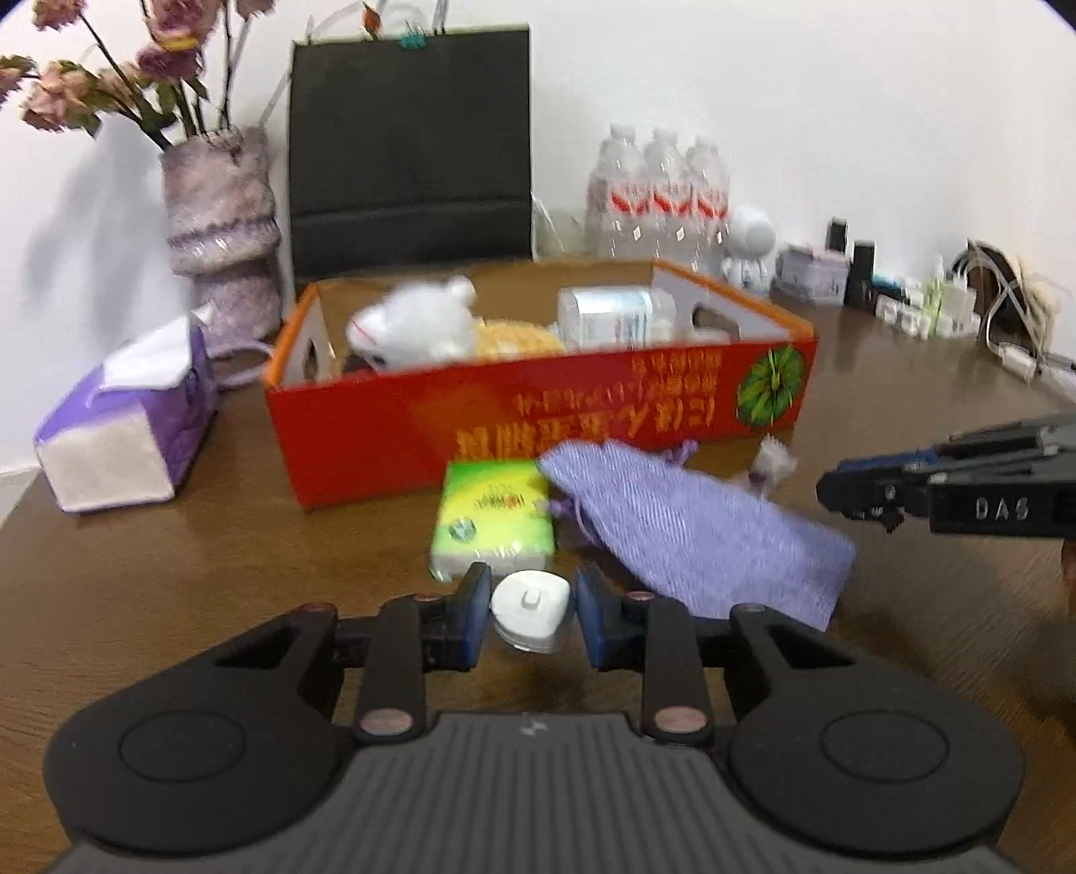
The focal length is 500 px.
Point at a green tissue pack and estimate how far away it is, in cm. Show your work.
Pixel: (493, 521)
Endpoints: (435, 524), (549, 511)
Span in pixels = √((549 - 435)² + (524 - 511)²) = 115 px
Physical span ≈ 5.0 cm
Depth = focal length · physical span / span in pixels = 500 · 5.0 / 115 = 21.7 cm
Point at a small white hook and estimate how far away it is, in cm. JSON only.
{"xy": [529, 609], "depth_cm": 13.3}
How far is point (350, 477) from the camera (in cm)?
24.3
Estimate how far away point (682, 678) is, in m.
0.070
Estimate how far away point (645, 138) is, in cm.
57.7
